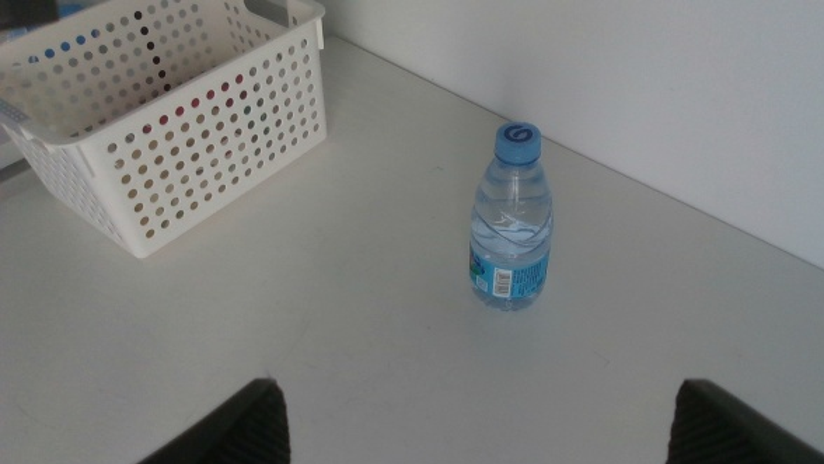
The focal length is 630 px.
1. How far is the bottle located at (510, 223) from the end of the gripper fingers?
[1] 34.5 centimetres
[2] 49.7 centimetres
1
